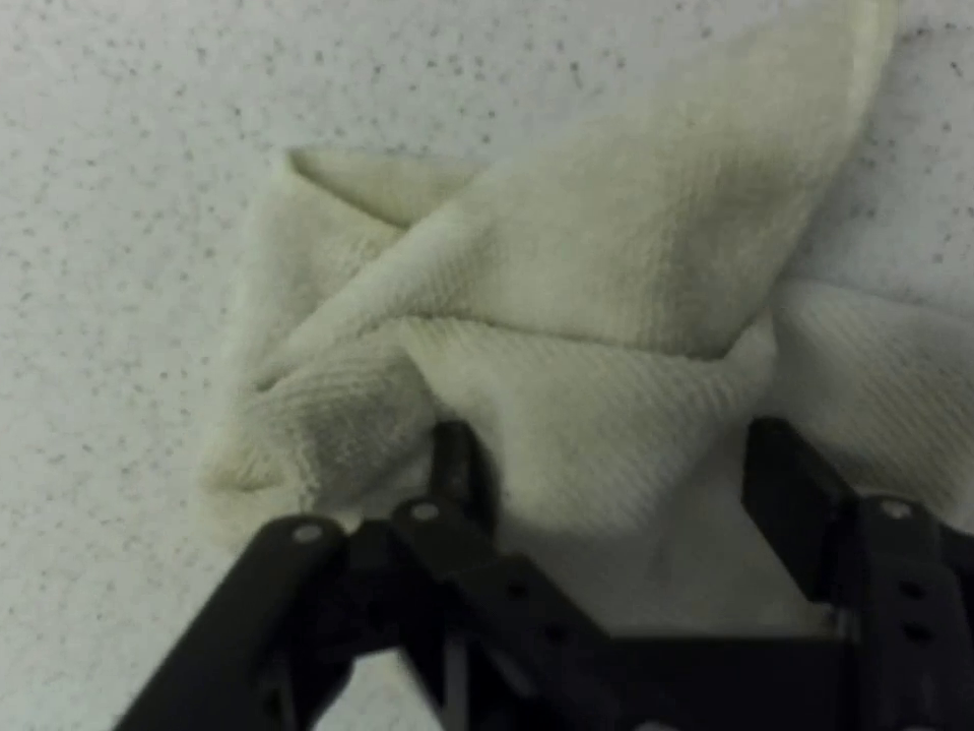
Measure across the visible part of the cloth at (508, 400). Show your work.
True size ≈ 15.1 cm
Edges: (201, 487), (873, 297)
Size in pixels = √((873 - 201)² + (487 - 297)²) = 698 px
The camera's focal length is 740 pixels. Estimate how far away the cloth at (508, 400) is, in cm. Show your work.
Distance = focal length × true size / size in pixels = 740 × 15.1 / 698 = 16.0 cm
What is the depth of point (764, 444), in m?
0.155
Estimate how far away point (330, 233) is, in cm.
15.5
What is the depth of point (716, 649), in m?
0.093
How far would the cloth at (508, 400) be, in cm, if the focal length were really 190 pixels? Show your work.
Distance = focal length × true size / size in pixels = 190 × 15.1 / 698 = 4.1 cm
